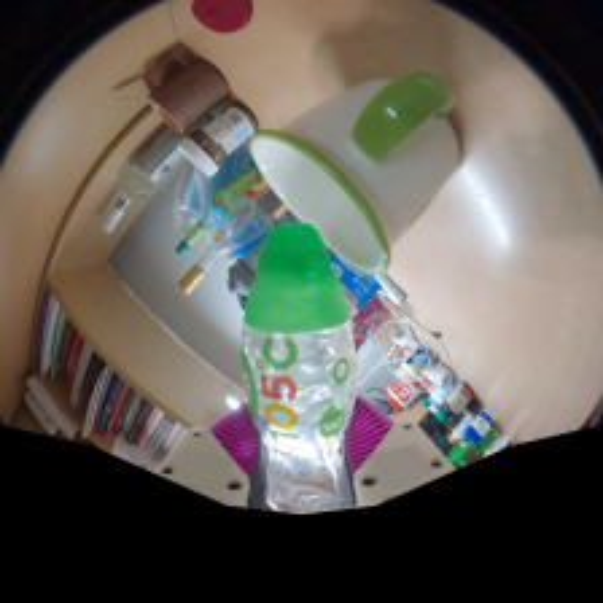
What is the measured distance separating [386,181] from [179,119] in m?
0.288

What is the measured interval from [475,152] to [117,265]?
87.0cm

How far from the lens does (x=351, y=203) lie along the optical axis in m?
0.076

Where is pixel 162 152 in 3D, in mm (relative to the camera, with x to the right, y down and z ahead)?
(-240, -256, 289)

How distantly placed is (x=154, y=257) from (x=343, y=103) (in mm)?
722

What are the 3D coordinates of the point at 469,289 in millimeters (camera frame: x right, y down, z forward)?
(182, -12, 208)

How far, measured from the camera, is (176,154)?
0.309 m

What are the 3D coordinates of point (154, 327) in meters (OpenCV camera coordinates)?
(-0.375, 0.068, 0.515)

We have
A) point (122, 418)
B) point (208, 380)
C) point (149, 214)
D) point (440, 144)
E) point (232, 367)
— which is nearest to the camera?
point (440, 144)

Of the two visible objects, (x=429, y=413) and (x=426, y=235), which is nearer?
(x=426, y=235)

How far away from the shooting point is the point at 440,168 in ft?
0.293

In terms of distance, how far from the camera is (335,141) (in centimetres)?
7.0

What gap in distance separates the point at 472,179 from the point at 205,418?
0.533 meters

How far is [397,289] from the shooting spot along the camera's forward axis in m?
0.404

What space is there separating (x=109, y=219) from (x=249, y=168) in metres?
0.291

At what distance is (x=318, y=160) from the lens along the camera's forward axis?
68mm

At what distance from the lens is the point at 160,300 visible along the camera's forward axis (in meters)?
0.649

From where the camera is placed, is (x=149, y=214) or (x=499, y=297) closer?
(x=499, y=297)

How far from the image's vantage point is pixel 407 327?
0.548m

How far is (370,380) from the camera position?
807 millimetres

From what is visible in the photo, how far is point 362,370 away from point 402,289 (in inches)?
19.21

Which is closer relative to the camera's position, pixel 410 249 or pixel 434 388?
pixel 410 249

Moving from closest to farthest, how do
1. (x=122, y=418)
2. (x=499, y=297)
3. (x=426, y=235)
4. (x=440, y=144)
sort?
(x=440, y=144)
(x=499, y=297)
(x=426, y=235)
(x=122, y=418)
